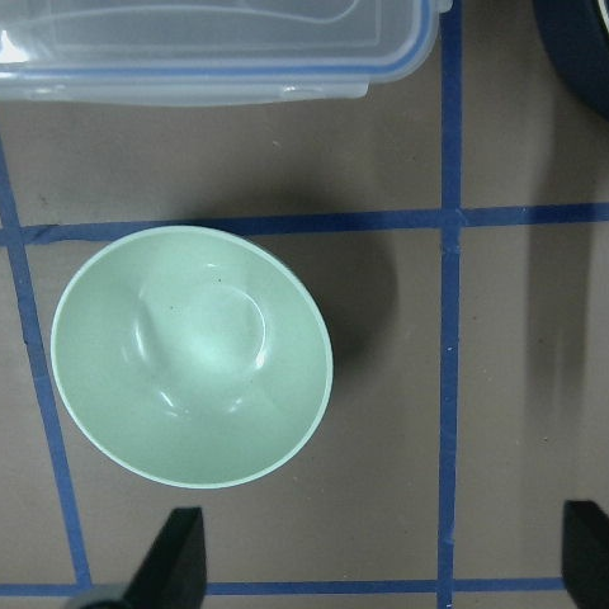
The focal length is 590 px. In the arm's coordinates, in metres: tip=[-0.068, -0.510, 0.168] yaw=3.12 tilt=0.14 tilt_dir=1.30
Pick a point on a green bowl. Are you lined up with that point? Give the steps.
Green bowl: at (194, 362)
Going straight down, the gripper lands at: (370, 336)
Gap right in the image ≈ -0.098 m
Gap up in the image ≈ -0.012 m
Image right, in the arm's axes = (cos(yaw), sin(yaw)) = (cos(3.12), sin(3.12)) = (-1.000, 0.022)
Image up, in the arm's axes = (-sin(yaw), cos(yaw)) = (-0.022, -1.000)
Move = gap right · image right + gap up · image up = -0.098 · (-1.000, 0.022) + (-0.012) · (-0.022, -1.000) = (0.098, 0.010) m
Goal = tip + move = (-0.068, -0.510) + (0.098, 0.010) = (0.030, -0.500) m
Length of the move = √(0.098² + 0.010²) = 0.099 m
Lined up (within 0.02 m)? 0.099 ≥ 0.02, so no
